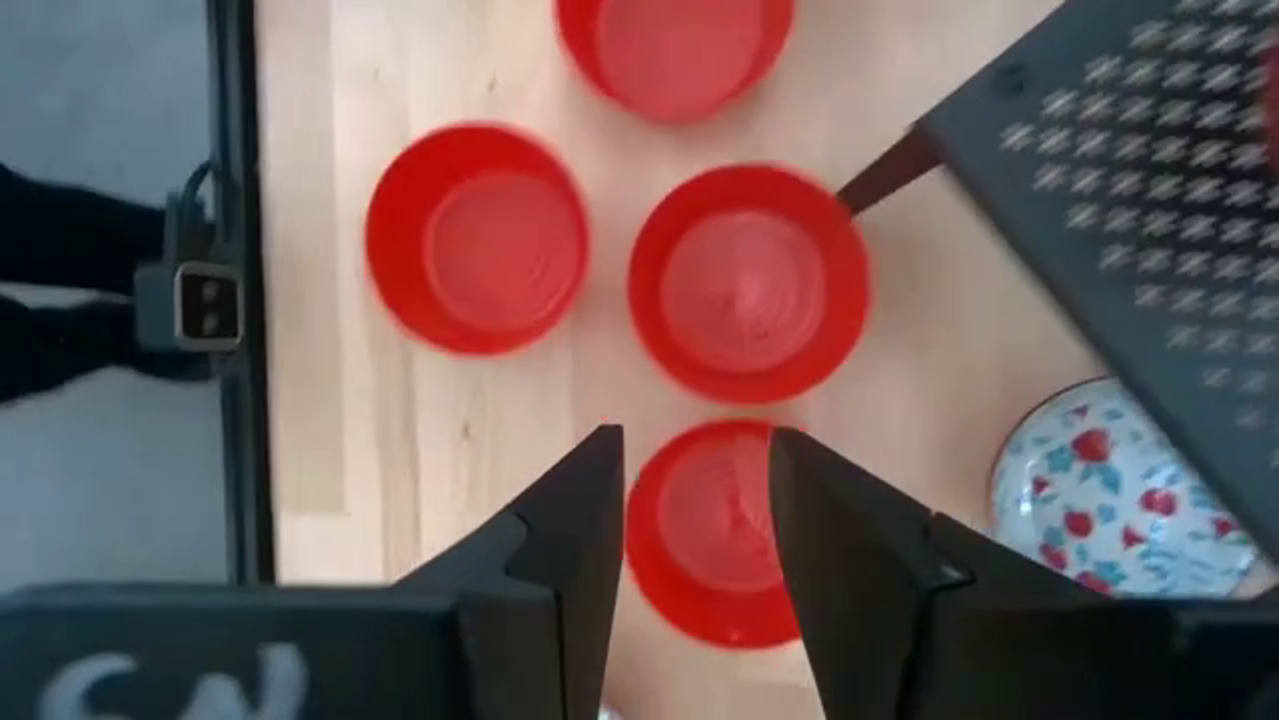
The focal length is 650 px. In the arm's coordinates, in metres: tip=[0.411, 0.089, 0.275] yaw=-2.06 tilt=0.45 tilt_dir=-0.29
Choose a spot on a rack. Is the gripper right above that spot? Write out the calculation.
Rack: at (1150, 183)
Going straight down, the gripper lands at: (703, 431)
Error right in the picture ≈ 0.143 m
Error up in the picture ≈ 0.083 m
Picture right, in the arm's axes = (cos(yaw), sin(yaw)) = (cos(-2.06), sin(-2.06)) = (-0.470, -0.883)
Picture up, in the arm's axes = (-sin(yaw), cos(yaw)) = (0.883, -0.470)
Move = error right × picture right + error up × picture up = 0.143 × (-0.470, -0.883) + 0.083 × (0.883, -0.470) = (0.006, -0.165) m
Goal = tip + move = (0.411, 0.089) + (0.006, -0.165) = (0.417, -0.076) m
Length of the move = √(0.006² + (-0.165)²) = 0.165 m
Lined up (within 0.02 m)? 0.165 ≥ 0.02, so no
